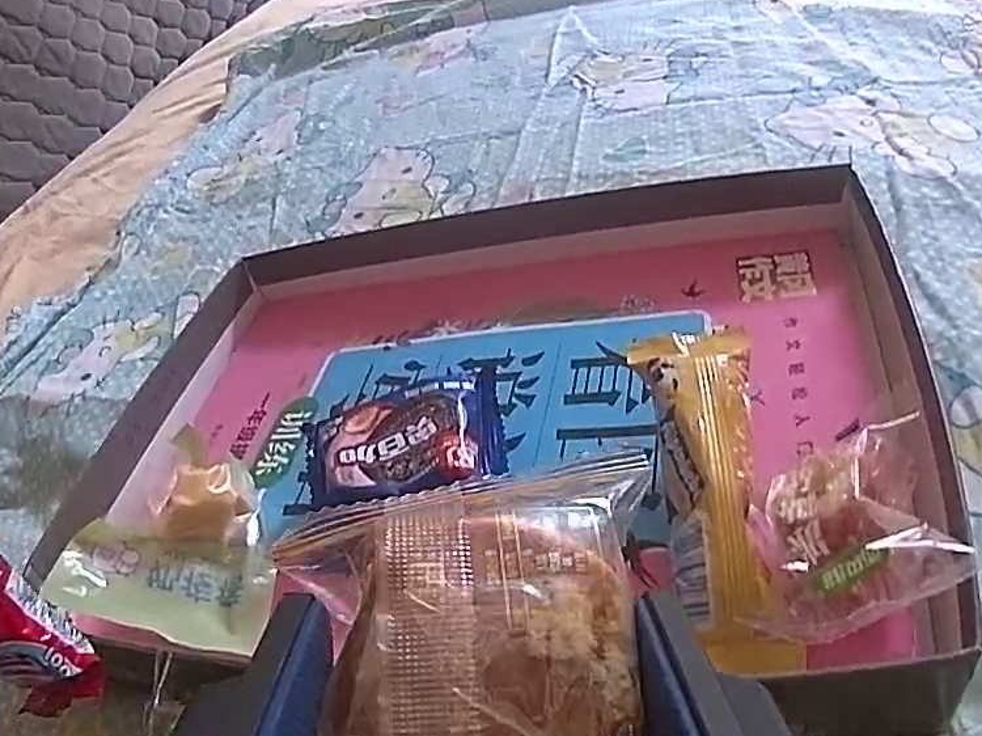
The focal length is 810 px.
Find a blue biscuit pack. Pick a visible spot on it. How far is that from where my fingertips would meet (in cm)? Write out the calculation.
Where the fingertips would meet: at (489, 627), depth: about 12.9 cm
Blue biscuit pack: at (430, 436), depth: about 25.9 cm
Ahead = object depth - fingertip depth = 25.9 - 12.9 = 13.0 cm
Right of the fingertips: about -1.8 cm
Down from the fingertips: about -2.6 cm
Total distance = sqrt(ahead^2 + right^2 + down^2) = sqrt(13.0^2 + (-1.8)^2 + (-2.6)^2) = 13.4 cm
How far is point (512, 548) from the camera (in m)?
0.112
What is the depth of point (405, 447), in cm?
26.0
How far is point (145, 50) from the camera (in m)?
0.911
